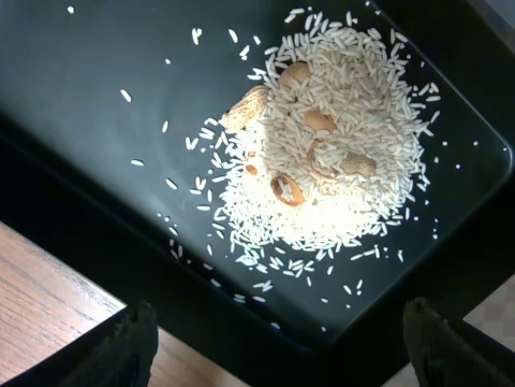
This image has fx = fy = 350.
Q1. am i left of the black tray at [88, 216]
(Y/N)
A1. N.

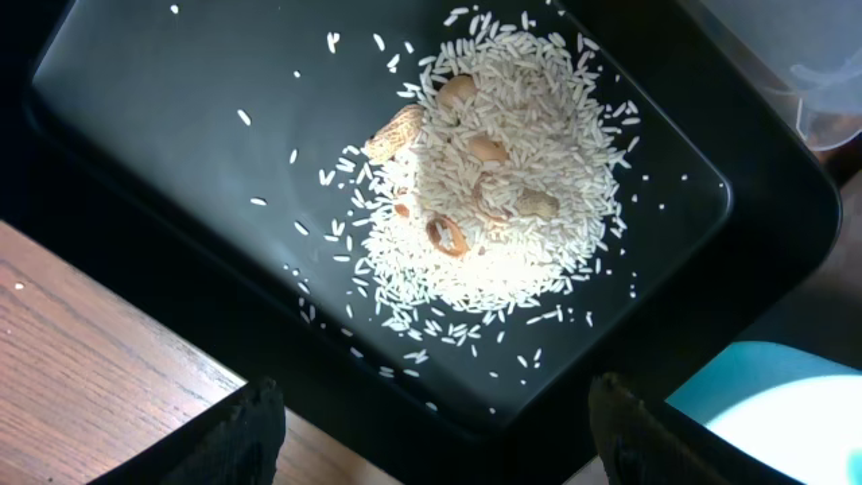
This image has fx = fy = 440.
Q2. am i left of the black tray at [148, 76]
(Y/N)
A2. N.

